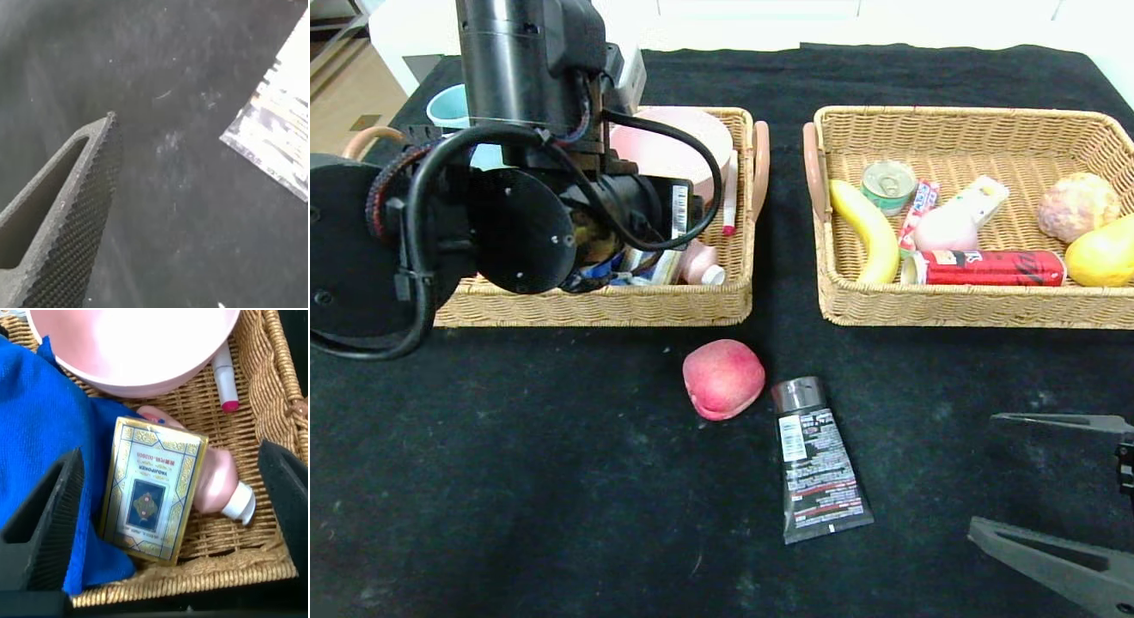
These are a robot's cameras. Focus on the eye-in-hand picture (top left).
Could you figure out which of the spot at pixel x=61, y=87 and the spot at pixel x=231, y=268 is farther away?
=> The spot at pixel x=61, y=87 is farther.
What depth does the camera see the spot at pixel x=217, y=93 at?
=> Depth: 30.8 cm.
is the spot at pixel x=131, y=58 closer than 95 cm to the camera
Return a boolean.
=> true
